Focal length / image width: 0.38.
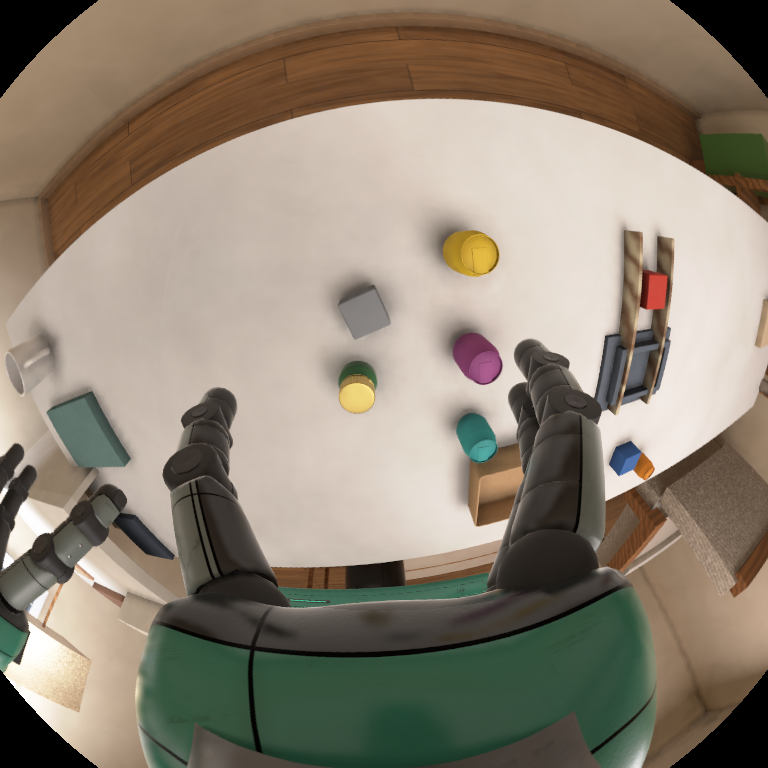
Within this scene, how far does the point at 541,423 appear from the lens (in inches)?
3.09

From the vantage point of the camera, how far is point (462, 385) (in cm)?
34.8

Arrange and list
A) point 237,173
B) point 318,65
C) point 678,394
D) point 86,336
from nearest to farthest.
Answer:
point 237,173 < point 86,336 < point 678,394 < point 318,65

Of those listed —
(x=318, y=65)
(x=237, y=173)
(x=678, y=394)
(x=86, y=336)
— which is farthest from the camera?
(x=318, y=65)

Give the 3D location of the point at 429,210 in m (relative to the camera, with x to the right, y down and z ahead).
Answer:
(0.046, -0.175, 0.252)

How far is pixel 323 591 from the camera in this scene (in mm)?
526

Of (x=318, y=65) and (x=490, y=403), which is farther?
(x=318, y=65)

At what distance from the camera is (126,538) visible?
3.516 ft

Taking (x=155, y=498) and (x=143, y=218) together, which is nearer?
(x=143, y=218)

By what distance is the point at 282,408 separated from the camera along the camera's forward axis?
349 millimetres

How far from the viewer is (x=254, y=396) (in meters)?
0.339

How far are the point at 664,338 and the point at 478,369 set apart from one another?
0.350m

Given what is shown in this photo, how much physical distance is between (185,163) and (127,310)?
0.667ft

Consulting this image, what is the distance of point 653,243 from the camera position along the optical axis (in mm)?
257

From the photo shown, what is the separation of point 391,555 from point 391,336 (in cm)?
46.3

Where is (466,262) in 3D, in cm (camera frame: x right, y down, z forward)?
(7.1, -10.5, 22.6)

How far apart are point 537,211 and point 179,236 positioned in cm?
40.5

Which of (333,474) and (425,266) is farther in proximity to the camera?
(333,474)

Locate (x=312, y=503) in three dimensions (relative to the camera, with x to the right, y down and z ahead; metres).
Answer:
(-0.117, 0.196, 0.436)

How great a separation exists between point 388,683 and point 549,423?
0.224 feet

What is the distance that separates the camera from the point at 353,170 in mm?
229

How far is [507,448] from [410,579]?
2.317m

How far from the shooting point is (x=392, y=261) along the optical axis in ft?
0.906
